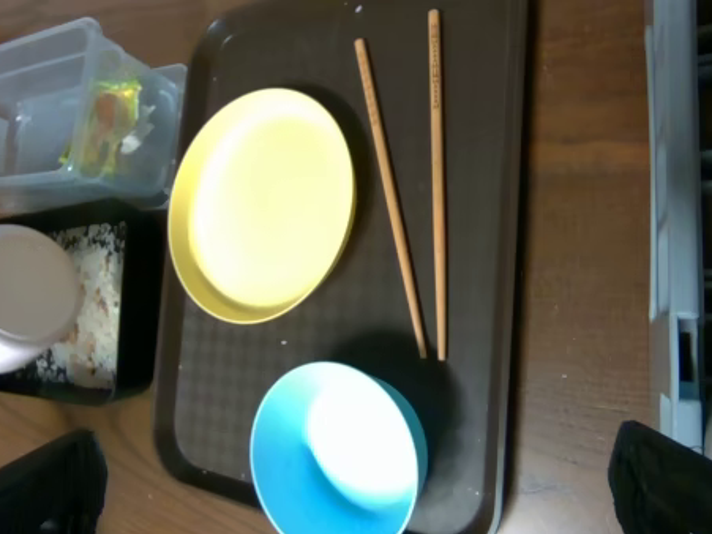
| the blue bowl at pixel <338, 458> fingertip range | 27 cm. |
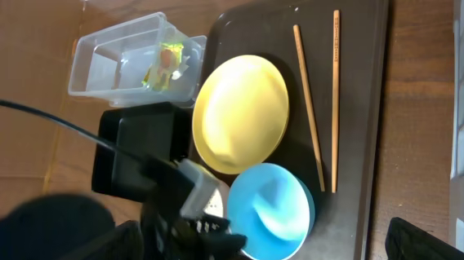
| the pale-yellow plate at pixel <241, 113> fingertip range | 33 cm. |
